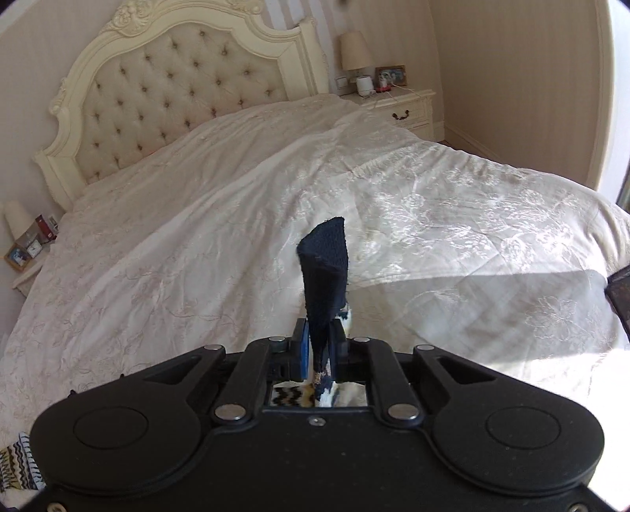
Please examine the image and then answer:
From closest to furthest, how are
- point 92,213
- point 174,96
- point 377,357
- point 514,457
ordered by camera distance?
point 514,457, point 377,357, point 92,213, point 174,96

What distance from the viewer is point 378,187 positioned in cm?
65.2

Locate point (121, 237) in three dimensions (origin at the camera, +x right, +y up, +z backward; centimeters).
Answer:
(-68.9, 7.7, -86.0)

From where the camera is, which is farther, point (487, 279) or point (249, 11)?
point (249, 11)

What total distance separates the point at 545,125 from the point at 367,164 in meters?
1.040

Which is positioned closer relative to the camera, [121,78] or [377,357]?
[377,357]

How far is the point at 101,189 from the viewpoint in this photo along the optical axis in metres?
1.156

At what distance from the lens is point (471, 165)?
1.946ft

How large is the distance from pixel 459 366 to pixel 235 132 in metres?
1.298

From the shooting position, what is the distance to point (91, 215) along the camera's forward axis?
40.41 inches

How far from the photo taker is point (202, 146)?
1143 millimetres

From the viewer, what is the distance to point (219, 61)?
4.045ft

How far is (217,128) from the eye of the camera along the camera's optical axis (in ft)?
3.982

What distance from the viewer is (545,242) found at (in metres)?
0.322

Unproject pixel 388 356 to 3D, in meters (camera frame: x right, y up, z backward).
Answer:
(0.022, -0.030, -0.084)

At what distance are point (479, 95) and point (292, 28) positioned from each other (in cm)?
118.9

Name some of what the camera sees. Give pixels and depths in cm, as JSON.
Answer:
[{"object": "tufted headboard", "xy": [177, 91], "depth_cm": 124.3}, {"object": "nightstand", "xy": [405, 108], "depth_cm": 145.2}, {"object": "cream embroidered bedspread", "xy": [196, 252], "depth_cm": 64.4}]

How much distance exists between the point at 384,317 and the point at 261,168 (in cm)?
70.4
